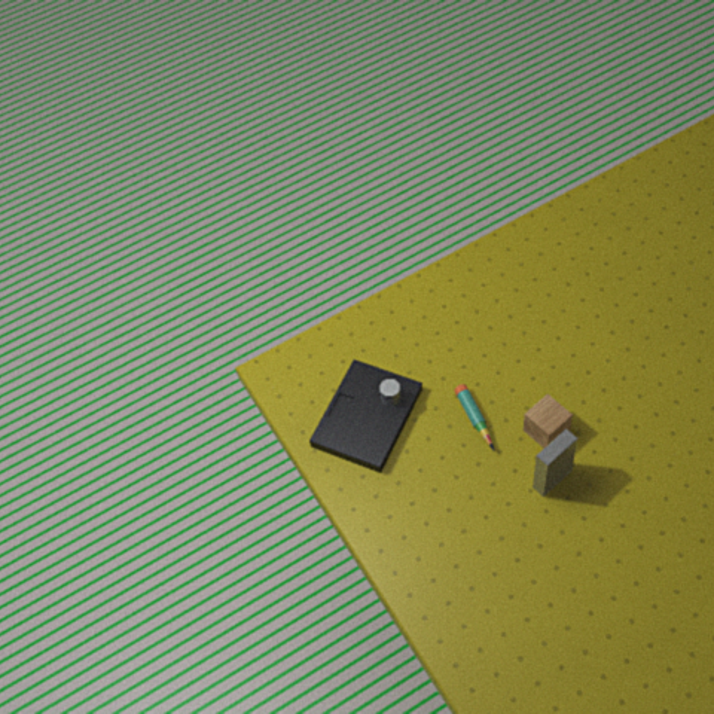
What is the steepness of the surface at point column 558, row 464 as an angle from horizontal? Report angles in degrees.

89

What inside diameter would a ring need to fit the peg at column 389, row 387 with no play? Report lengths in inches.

1

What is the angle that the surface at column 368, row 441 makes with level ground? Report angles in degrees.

0

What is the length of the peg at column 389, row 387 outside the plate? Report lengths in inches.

1

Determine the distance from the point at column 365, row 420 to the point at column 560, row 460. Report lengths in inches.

9

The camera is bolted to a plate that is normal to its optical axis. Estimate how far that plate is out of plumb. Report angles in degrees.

56

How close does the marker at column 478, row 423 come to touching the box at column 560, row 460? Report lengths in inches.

2

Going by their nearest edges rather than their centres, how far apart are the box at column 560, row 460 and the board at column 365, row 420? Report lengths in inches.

6

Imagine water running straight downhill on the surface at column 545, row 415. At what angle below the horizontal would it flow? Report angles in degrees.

0

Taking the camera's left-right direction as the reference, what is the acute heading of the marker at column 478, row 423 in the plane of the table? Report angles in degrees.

68

